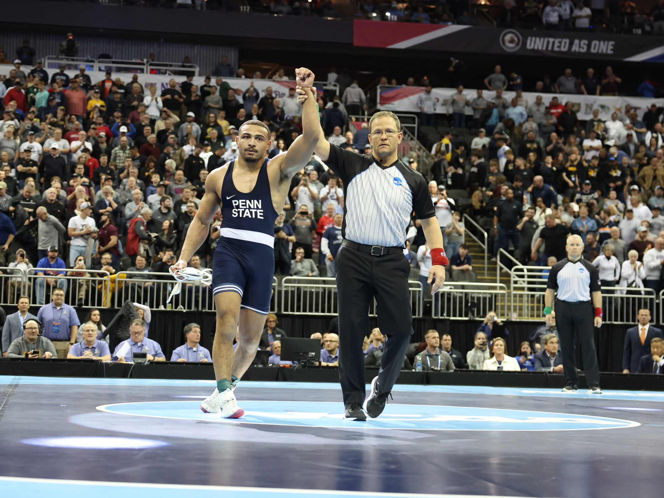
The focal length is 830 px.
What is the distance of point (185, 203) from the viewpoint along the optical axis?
14.5 metres

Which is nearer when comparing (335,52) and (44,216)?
(44,216)

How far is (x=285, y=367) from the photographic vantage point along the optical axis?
10961mm

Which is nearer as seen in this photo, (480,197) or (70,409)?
(70,409)

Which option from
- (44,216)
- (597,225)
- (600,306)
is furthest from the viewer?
(597,225)

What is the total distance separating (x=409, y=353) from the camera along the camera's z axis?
12492mm

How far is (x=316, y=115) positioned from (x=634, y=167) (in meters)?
16.7

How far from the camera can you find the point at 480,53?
83.5ft

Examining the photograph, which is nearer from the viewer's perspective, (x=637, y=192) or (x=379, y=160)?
(x=379, y=160)

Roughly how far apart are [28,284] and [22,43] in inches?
512

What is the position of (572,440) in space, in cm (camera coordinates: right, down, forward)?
(119, 95, 411)

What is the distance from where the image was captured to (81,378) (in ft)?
31.5

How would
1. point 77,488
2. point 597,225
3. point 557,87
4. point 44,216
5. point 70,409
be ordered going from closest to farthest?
point 77,488, point 70,409, point 44,216, point 597,225, point 557,87

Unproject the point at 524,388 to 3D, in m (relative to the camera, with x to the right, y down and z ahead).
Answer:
(2.47, 1.79, 10.59)

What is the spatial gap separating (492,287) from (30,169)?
883 cm

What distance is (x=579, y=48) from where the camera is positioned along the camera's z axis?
83.6ft

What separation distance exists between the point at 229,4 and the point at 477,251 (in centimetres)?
1166

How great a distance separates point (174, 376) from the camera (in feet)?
34.7

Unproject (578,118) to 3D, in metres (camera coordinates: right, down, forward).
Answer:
(6.76, -3.57, 22.72)

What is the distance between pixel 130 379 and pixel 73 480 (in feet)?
23.4

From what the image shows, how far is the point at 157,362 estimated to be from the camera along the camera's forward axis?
10.7 m

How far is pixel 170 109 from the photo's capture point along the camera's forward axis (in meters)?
19.1

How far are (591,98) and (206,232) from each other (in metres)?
19.7
